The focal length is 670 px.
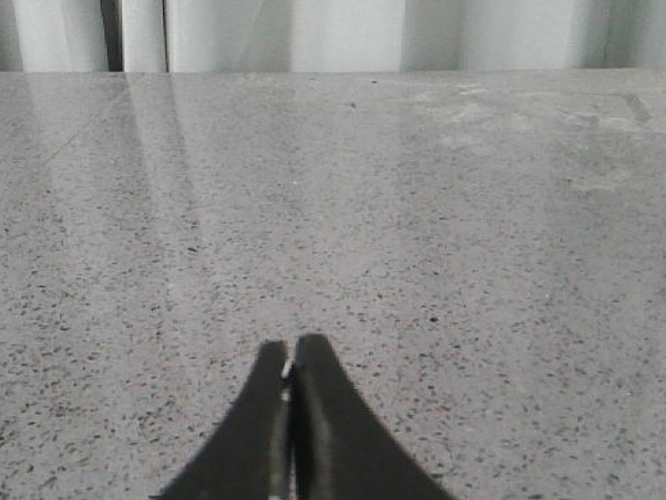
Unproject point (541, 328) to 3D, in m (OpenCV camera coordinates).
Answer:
(0.083, 0.031, 0.278)

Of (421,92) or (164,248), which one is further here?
(421,92)

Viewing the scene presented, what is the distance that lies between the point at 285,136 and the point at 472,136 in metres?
0.134

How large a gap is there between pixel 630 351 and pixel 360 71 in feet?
1.479

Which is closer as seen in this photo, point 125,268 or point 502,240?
point 125,268

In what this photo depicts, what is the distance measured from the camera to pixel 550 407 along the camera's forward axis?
239mm

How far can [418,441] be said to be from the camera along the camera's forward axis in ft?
0.734

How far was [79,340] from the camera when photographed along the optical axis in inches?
10.48

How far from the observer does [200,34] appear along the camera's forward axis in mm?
630

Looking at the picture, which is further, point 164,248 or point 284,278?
point 164,248

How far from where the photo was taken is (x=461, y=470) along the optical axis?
214 mm

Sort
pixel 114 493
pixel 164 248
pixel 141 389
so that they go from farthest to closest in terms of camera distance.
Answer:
pixel 164 248 → pixel 141 389 → pixel 114 493

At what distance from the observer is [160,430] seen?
22.5cm

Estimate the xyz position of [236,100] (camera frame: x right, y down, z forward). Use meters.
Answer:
(-0.082, -0.128, 0.562)

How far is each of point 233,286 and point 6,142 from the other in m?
0.269

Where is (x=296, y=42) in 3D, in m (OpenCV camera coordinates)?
(-0.036, -0.204, 0.646)

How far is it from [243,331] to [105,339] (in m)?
0.056

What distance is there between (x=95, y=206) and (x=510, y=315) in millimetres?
233

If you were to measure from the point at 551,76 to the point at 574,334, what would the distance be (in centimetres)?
41.2

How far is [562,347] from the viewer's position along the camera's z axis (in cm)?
26.8

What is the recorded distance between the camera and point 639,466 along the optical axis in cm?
21.7

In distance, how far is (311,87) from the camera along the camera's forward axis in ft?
1.956

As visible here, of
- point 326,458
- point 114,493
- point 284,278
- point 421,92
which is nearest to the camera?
point 326,458
